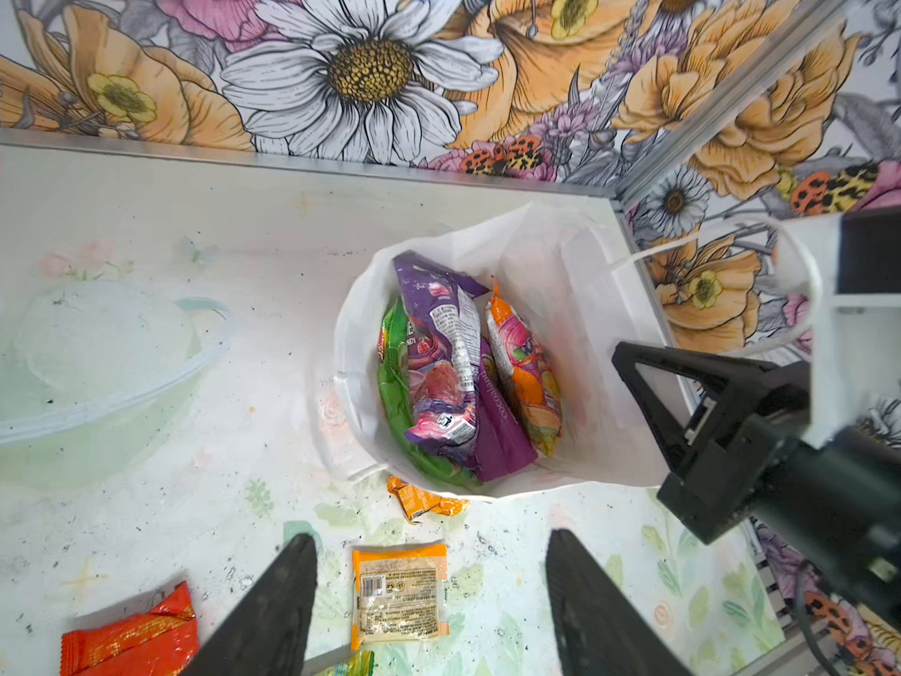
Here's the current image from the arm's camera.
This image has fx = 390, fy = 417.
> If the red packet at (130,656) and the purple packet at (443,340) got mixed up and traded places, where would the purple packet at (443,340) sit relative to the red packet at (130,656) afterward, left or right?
Left.
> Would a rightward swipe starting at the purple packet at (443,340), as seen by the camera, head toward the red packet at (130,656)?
No.
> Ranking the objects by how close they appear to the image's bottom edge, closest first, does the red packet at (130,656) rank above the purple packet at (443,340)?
Yes.
